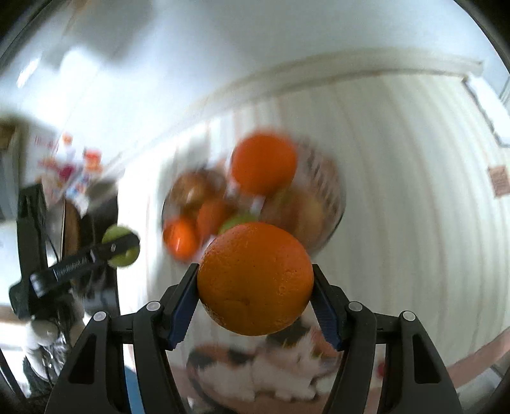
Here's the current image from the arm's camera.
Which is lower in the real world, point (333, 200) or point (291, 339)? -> Point (291, 339)
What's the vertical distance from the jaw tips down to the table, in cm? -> 12.4 cm
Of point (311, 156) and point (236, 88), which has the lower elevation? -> Point (311, 156)
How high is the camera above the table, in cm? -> 24.7 cm
